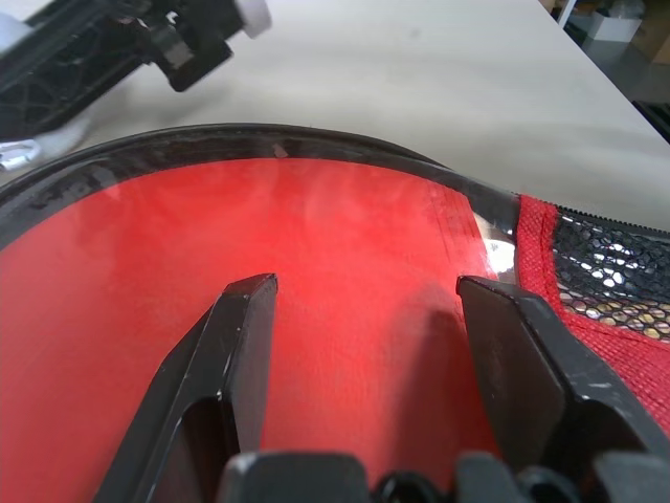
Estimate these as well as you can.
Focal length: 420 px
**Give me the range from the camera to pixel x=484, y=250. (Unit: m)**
Roughly 0.128 metres.

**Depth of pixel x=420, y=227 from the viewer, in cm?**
Close to 13.3 centimetres.

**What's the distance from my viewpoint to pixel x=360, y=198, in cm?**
Close to 14.4 centimetres.

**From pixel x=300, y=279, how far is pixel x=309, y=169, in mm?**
Somewhere around 53 millimetres.

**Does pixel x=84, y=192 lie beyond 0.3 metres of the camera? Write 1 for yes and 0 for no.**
0

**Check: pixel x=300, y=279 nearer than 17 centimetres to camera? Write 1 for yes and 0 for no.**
1

